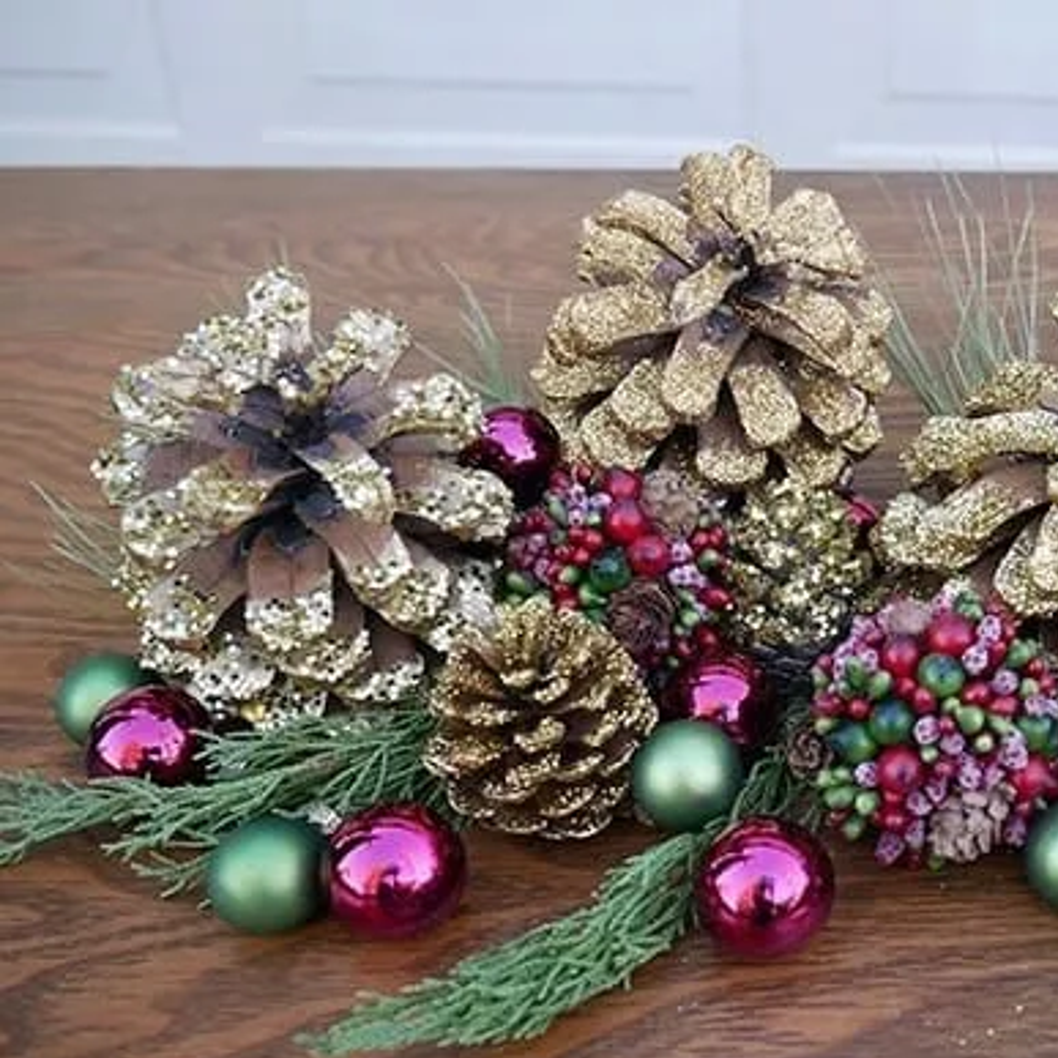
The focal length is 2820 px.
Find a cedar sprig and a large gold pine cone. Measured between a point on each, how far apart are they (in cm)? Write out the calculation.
Cedar sprig: at (561, 947), depth ≈ 57.2 cm
Large gold pine cone: at (539, 723), depth ≈ 58.3 cm
Difference in the image plane ≈ 4.5 cm
Depth difference = 58.3 - 57.2 = 1.1 cm
Total distance = √(difference in the image plane² + depth difference²) = √(4.5² + 1.1²) = 4.6 cm
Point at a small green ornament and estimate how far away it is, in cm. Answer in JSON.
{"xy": [269, 876], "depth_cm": 57.8}
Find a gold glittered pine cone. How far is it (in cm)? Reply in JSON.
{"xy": [296, 509], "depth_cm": 59.7}
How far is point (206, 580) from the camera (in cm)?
59.7
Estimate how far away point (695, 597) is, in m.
0.623
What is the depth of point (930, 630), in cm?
58.1
